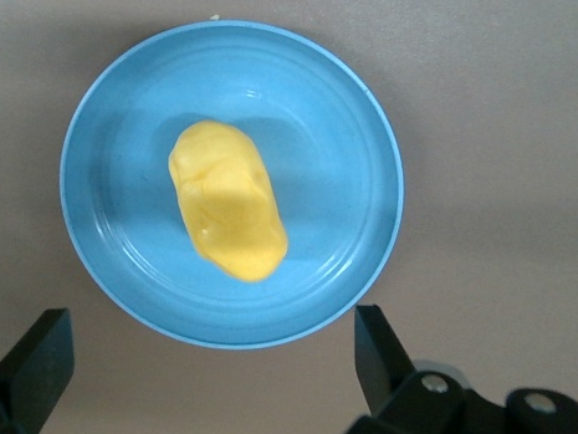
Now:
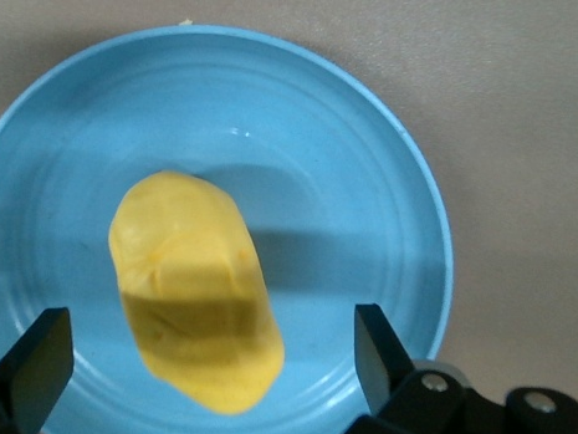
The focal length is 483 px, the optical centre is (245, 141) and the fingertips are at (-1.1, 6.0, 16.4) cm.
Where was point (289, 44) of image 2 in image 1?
[288, 32]
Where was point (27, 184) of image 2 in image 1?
[105, 135]
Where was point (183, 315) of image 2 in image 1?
[221, 212]
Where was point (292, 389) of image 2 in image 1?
[294, 279]
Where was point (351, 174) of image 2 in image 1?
[334, 122]
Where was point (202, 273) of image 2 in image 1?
[233, 184]
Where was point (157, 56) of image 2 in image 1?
[194, 42]
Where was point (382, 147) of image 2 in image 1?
[354, 102]
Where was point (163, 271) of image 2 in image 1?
[208, 183]
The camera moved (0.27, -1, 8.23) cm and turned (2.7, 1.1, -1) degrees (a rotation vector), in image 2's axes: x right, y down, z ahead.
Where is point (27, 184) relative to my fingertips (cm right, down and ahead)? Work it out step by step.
Match in image 1: (105, 135)
Lens distortion: small
Corrected for the turn = (105, 135) rotated by (-2.7, -1.1, 1) degrees = (95, 155)
Shift in x = 95 − 27 = 68 px
Pixels from centre = 95 − 245 = -150 px
Depth = (focal length × move right − pixels from centre × move ahead) ÷ shift = (483 × 0.27 − (-150) × 8.23) ÷ 68 = (130.41 − (-1234.5)) ÷ 68 = 1364.91 ÷ 68 = 20.1 cm
Right of the camera = (x − centre x) × depth ÷ focal length = (27 − 245) × 20.1 ÷ 483 = -9.1 cm
Down from the camera = (y − centre y) × depth ÷ focal length = (184 − 141) × 20.1 ÷ 483 = 1.8 cm
From the fingertips = (right, down, depth) − fingertips = (-9.1, 1.8, 20.1) − (-1.1, 6.0, 16.4) = (-8.0, -4.2, 3.7) cm
Would closing now pinch that exact spot? no
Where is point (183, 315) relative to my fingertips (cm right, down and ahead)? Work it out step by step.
Match in image 1: (221, 212)
Lens distortion: small
Corrected for the turn = (221, 212) rotated by (-2.7, -1.1, 1) degrees = (210, 235)
Shift in y = 235 − 315 = -80 px
Pixels from centre = 235 − 141 = 94 px
Depth = (focal length × move down − pixels from centre × move ahead) ÷ shift = (483 × (-1) − 94 × 8.23) ÷ (-80) = (-483 − 773.62) ÷ (-80) = -1256.62 ÷ (-80) = 15.7 cm
Right of the camera = (x − centre x) × depth ÷ focal length = (183 − 245) × 15.7 ÷ 483 = -2.0 cm
Down from the camera = (y − centre y) × depth ÷ focal length = (315 − 141) × 15.7 ÷ 483 = 5.7 cm
From the fingertips = (right, down, depth) − fingertips = (-2.0, 5.7, 15.7) − (-1.1, 6.0, 16.4) = (-0.9, -0.3, -0.7) cm
Would closing now pinch that exact spot? yes
